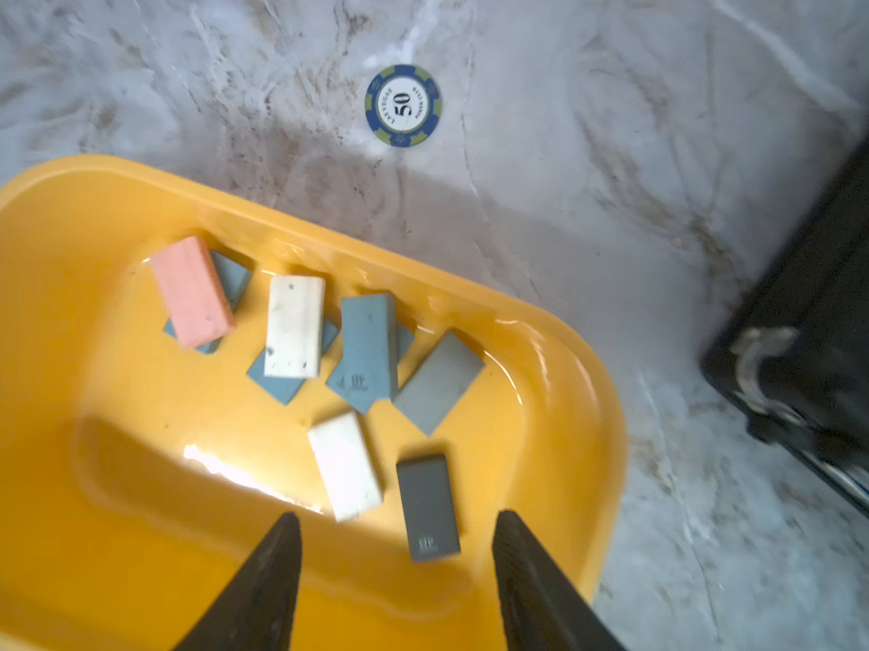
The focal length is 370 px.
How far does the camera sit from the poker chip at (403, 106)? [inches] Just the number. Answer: 7.6
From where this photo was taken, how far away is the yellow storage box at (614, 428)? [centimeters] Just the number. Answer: 12.6
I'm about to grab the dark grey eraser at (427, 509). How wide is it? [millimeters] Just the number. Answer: 25
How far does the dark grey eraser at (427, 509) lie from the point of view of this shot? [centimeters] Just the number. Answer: 17.9
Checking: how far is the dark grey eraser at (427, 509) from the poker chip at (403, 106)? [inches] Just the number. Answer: 7.6
